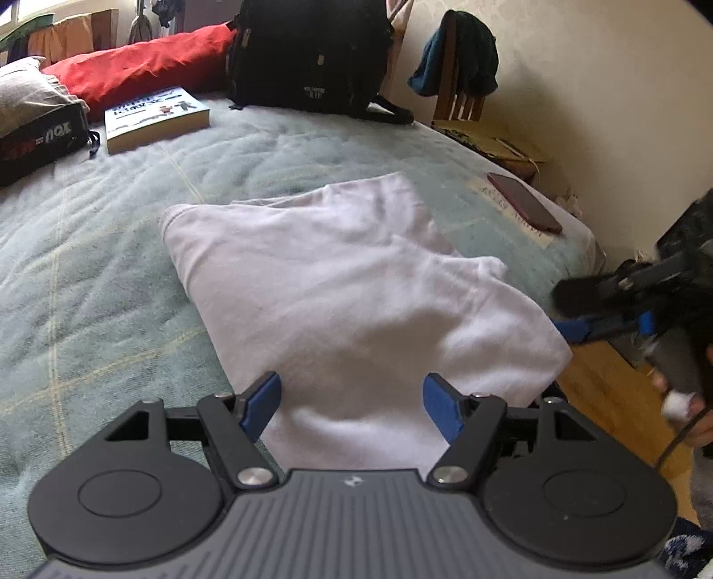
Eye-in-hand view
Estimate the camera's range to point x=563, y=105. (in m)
1.065m.
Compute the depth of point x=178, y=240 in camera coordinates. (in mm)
216mm.
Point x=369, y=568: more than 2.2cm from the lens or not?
Yes.
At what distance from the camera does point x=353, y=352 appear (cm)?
18.2cm.
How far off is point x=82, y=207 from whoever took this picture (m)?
0.273m.
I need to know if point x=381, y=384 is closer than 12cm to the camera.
No.
